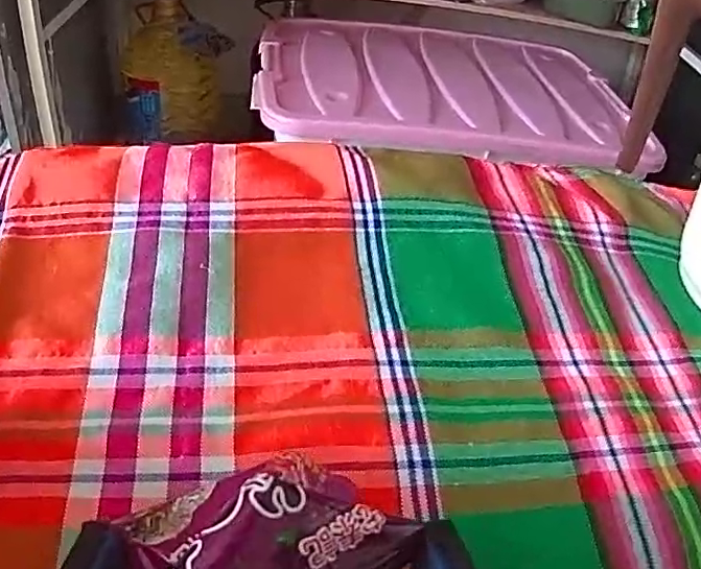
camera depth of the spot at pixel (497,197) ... 25.1 cm
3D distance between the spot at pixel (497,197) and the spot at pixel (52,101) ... 70.8 cm
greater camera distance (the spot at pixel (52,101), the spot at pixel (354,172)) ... The spot at pixel (52,101)
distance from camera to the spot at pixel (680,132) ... 105.2 cm
